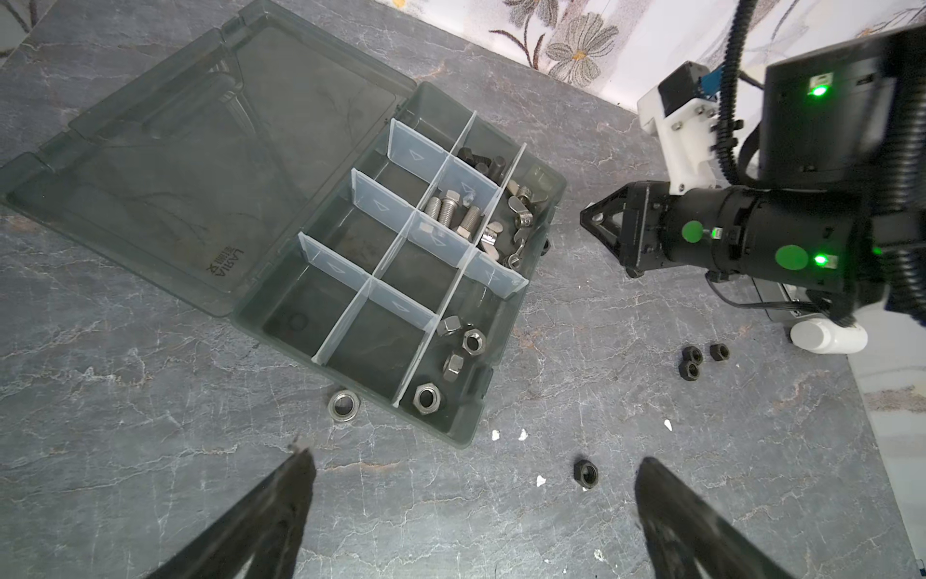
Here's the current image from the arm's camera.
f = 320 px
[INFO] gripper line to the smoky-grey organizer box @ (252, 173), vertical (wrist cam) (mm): up by 39
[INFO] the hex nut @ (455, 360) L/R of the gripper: left
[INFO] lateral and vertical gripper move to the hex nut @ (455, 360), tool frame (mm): left by 14 and down by 101
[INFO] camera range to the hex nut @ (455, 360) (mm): 294
